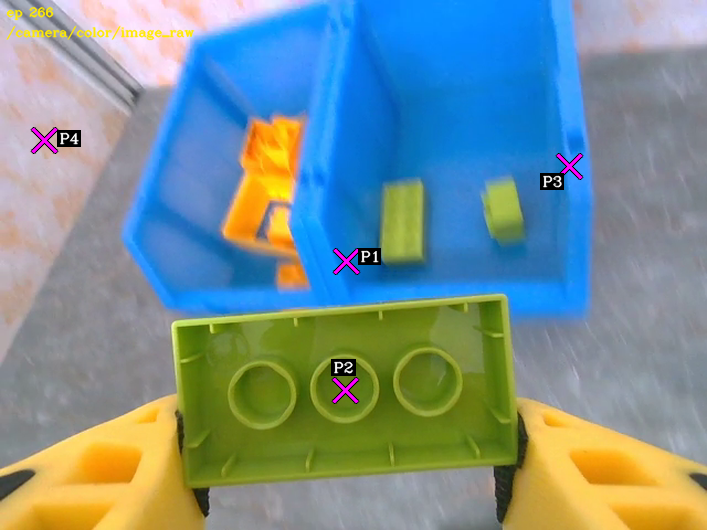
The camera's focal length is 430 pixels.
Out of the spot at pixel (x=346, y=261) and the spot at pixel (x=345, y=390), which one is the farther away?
spot at pixel (x=346, y=261)
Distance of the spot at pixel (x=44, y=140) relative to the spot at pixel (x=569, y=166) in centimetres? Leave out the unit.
64.2
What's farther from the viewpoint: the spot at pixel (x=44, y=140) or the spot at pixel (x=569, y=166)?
spot at pixel (x=44, y=140)
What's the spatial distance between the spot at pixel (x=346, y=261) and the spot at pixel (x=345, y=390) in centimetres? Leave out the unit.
19.8
